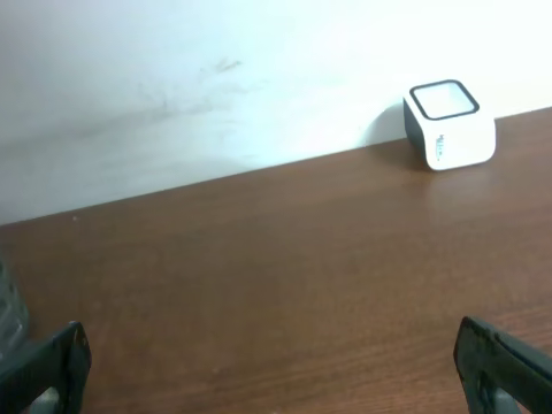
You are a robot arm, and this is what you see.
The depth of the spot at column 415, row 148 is 0.562m.
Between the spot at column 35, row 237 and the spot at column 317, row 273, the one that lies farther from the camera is the spot at column 35, row 237.
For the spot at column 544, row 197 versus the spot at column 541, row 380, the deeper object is the spot at column 544, row 197.
